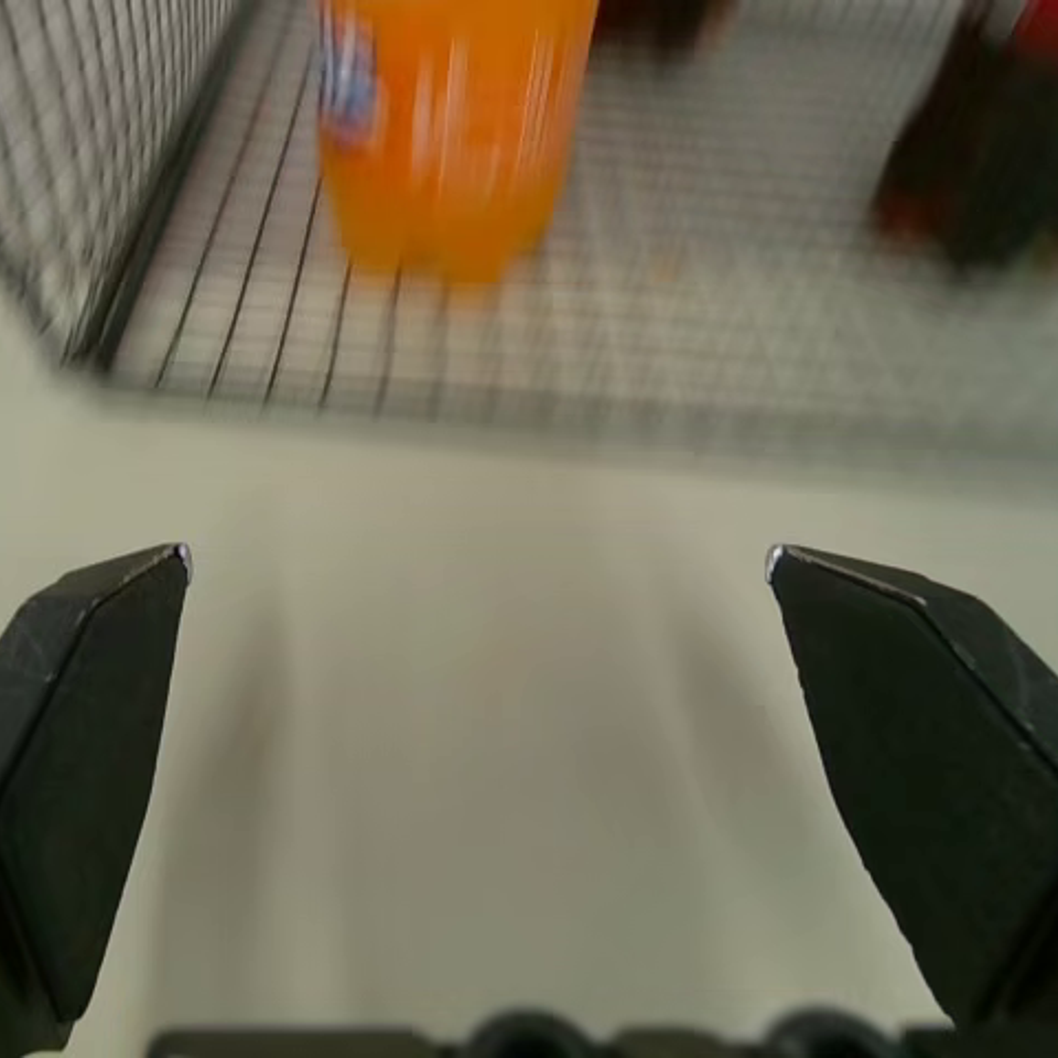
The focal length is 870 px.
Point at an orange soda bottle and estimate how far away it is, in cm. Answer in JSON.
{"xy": [448, 98], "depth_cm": 18.4}
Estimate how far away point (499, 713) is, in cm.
16.2
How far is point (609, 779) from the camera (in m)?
0.15
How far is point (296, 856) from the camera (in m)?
0.14
